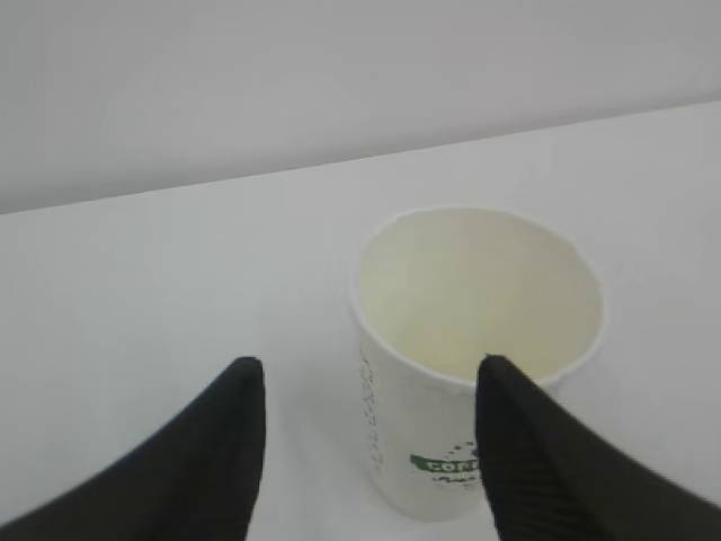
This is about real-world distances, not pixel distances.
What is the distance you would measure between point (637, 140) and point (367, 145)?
25.0cm

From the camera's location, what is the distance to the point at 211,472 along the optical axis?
83mm

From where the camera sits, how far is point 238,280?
1.162ft

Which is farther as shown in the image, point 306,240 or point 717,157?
point 717,157

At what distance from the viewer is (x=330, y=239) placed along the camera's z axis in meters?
0.389

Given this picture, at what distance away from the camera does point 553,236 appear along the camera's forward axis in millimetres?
205

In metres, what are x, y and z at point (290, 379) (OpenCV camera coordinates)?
(-0.038, 0.068, 0.297)

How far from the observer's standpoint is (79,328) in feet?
1.044

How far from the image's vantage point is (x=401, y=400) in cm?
17.4

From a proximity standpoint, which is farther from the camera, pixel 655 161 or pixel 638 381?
pixel 655 161

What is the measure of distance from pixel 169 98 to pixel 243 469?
0.351 m

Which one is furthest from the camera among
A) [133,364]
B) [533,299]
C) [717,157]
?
[717,157]

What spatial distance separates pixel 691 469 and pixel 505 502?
0.223m

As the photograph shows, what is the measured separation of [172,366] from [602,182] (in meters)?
0.358

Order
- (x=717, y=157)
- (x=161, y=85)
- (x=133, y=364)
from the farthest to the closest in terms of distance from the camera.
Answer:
1. (x=717, y=157)
2. (x=161, y=85)
3. (x=133, y=364)

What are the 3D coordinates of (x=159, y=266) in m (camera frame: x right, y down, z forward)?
(-0.130, 0.009, 0.360)

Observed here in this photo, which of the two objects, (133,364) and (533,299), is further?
(133,364)

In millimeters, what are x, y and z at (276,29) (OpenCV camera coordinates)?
(-59, -155, 388)

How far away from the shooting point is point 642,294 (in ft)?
1.169

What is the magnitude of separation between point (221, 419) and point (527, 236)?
154 mm

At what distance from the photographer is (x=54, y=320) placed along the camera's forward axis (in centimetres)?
32.2

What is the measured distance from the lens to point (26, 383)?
288 mm

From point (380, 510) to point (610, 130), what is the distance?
1.404ft
